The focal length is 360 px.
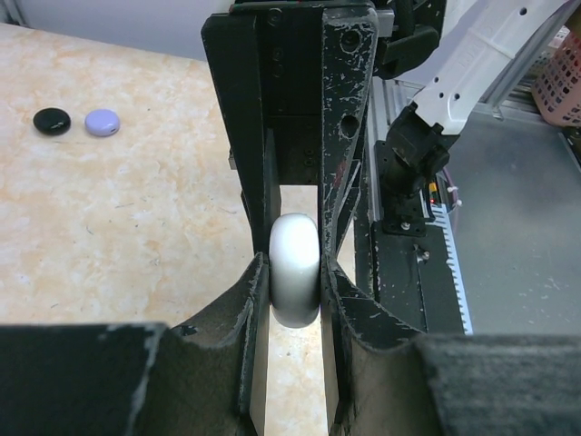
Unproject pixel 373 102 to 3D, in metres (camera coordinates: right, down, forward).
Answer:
(0.160, -0.238, 0.724)

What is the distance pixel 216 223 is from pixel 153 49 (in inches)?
18.98

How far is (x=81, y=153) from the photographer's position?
1.738ft

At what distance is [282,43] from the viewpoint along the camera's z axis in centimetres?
15.0

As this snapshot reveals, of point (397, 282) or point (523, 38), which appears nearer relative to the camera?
point (523, 38)

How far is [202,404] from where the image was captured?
0.176ft

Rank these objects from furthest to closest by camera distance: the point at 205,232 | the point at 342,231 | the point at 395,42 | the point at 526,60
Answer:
the point at 526,60 > the point at 205,232 > the point at 395,42 > the point at 342,231

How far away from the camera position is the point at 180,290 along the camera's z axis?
0.438 m

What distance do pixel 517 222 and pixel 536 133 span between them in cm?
28.6

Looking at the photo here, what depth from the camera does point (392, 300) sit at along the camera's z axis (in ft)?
1.567

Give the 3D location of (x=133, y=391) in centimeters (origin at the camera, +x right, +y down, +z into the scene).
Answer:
(-1.5, 1.6, 3.2)

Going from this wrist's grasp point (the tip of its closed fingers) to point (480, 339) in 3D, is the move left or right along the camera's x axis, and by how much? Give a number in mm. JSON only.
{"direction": "right", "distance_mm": 17}

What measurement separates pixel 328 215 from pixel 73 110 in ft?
1.942

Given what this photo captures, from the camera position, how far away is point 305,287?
5.27 inches

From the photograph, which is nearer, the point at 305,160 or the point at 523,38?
the point at 305,160

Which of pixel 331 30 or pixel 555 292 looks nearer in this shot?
pixel 331 30

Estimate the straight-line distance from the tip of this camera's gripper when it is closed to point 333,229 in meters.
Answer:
0.024

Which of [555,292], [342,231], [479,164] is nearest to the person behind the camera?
[342,231]

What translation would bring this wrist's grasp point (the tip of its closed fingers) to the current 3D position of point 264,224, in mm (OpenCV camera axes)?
(-15, -16, 9)

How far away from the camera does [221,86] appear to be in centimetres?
14.7

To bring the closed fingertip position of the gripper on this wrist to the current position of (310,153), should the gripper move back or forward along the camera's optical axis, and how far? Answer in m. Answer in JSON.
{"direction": "forward", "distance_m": 0.046}

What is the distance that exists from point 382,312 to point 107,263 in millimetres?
438

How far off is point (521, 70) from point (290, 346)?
0.739 meters

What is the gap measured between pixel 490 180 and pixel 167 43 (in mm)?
699

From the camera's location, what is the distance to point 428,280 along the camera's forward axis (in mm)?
501

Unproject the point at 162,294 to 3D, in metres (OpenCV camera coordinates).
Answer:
(-0.161, 0.093, 0.431)

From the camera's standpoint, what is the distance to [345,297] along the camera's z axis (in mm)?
98
